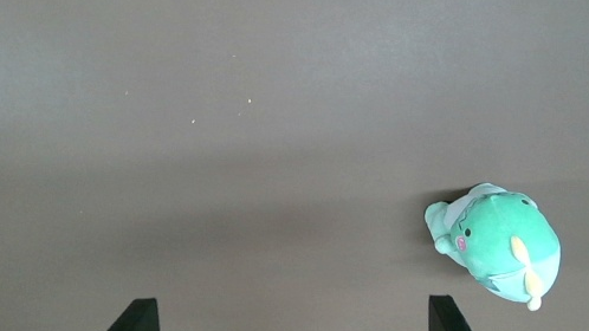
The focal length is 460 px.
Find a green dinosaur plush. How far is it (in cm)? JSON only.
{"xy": [493, 231], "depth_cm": 45.3}
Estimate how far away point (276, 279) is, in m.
0.640
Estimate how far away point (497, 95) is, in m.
0.605
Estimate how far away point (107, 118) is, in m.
0.621
